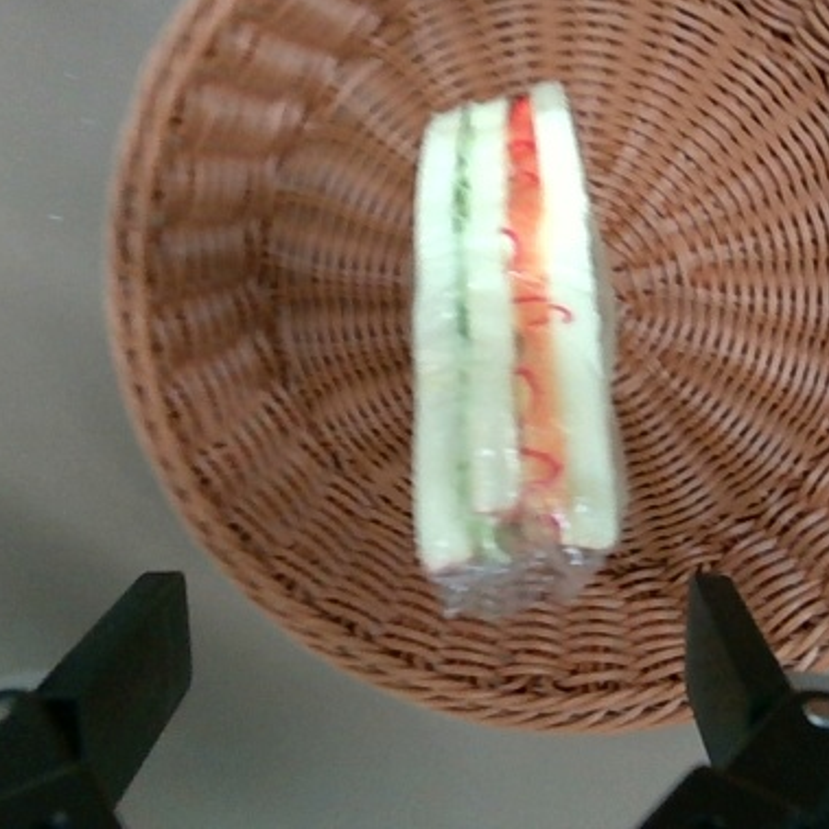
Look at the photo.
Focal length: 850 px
1. Sweeping sideways from the photo's centre, which direction gets you to the edge without ever passing the basket at (x=827, y=217), left or right?
Left.
2. Would turning the camera left reduce the error in centring the basket at (x=827, y=217)?
No.
